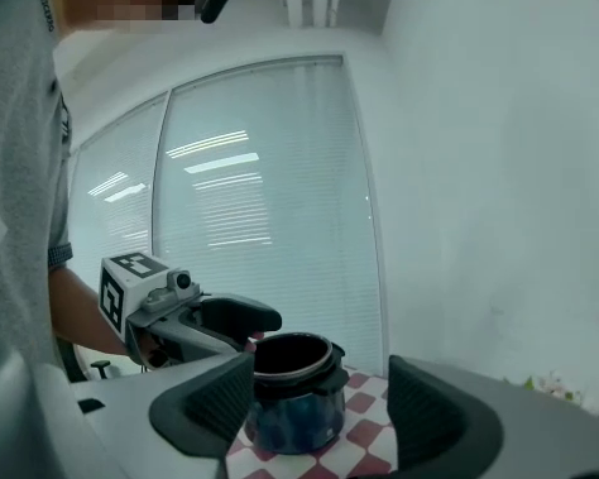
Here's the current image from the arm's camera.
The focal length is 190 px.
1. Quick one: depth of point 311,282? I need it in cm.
76.3 centimetres
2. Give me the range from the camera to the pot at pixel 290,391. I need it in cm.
26.8 centimetres
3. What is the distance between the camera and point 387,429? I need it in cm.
28.7 centimetres
